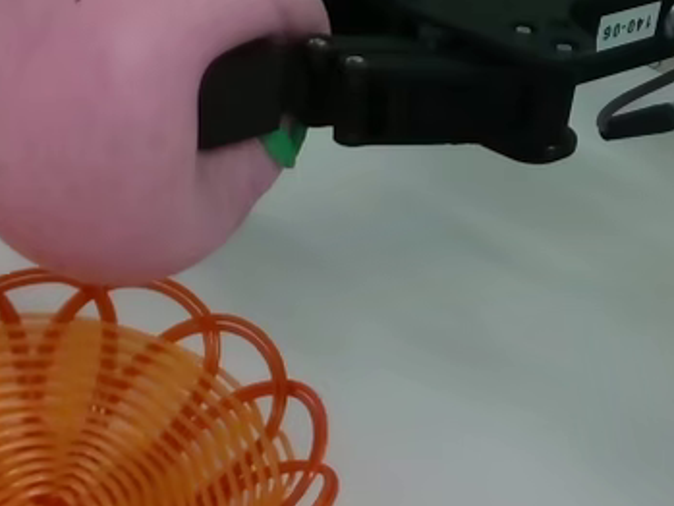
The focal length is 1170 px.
pixel (x=481, y=230) rearward offset from pixel (x=167, y=458):
18.3 centimetres
pixel (x=578, y=196) rearward offset from pixel (x=8, y=470):
24.6 centimetres
pixel (x=393, y=418) rearward offset from pixel (x=33, y=477):
7.2 centimetres
